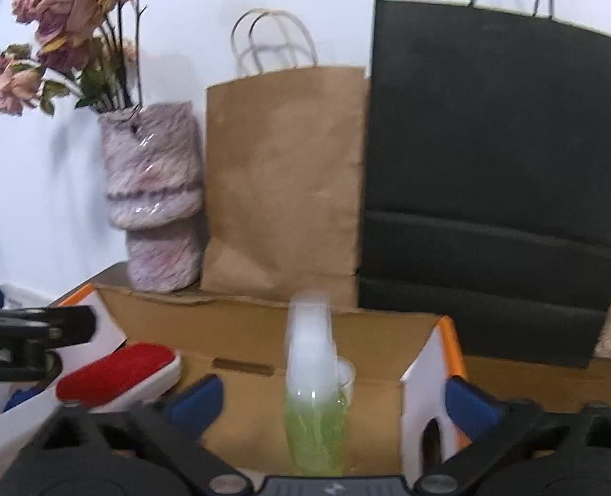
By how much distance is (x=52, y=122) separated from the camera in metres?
0.577

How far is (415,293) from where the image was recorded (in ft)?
1.047

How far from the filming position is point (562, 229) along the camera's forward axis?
0.251 meters

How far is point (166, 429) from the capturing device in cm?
7.1

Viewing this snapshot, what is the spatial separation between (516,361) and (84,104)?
1.897 feet

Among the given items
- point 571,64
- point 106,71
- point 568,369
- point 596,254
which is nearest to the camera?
point 571,64

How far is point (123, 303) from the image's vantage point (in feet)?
1.034

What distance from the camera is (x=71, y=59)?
0.936 ft

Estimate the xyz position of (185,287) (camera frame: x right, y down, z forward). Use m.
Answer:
(-0.164, 0.051, 0.467)

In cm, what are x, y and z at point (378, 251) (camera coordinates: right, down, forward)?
(6.6, 0.2, 32.1)

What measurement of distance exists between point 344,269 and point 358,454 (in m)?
0.195

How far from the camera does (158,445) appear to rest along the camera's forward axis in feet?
0.208

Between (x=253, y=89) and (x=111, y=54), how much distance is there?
191 mm

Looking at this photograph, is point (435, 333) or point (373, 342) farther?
point (373, 342)

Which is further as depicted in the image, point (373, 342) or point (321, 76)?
point (321, 76)

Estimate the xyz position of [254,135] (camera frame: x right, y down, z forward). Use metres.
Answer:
(-0.058, -0.126, 0.385)

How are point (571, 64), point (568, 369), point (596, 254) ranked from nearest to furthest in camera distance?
point (571, 64)
point (596, 254)
point (568, 369)

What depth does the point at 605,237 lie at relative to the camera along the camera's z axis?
234 millimetres

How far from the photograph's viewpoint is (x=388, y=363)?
0.272 metres

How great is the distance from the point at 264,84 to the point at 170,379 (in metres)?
0.311

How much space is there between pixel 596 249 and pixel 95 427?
355 mm

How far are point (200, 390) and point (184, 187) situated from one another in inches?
13.96
